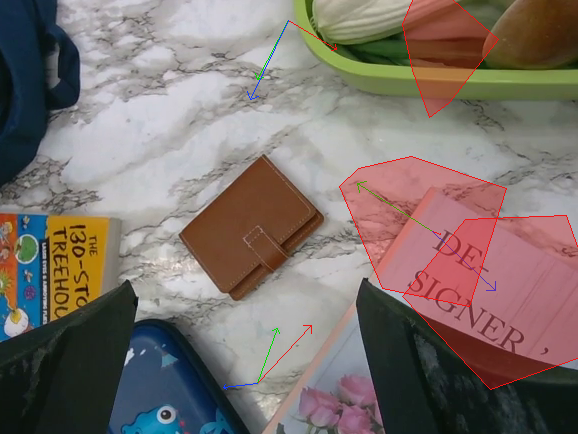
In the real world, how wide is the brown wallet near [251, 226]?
roughly 4 inches

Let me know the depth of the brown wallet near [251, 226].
roughly 13 inches

